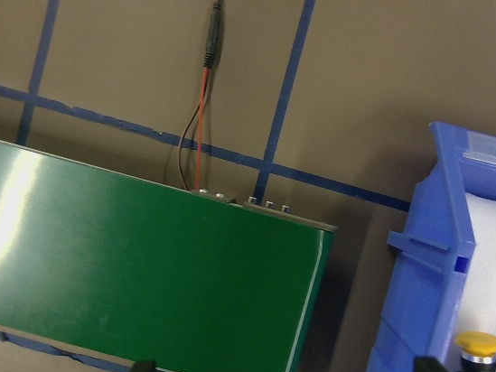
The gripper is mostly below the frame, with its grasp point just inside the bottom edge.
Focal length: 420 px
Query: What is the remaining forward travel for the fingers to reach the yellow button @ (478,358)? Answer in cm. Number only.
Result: 19.7
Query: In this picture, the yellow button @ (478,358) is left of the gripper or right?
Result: right
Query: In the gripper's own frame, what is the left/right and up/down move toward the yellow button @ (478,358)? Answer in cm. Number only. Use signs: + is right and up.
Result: [18.4, -8.5]
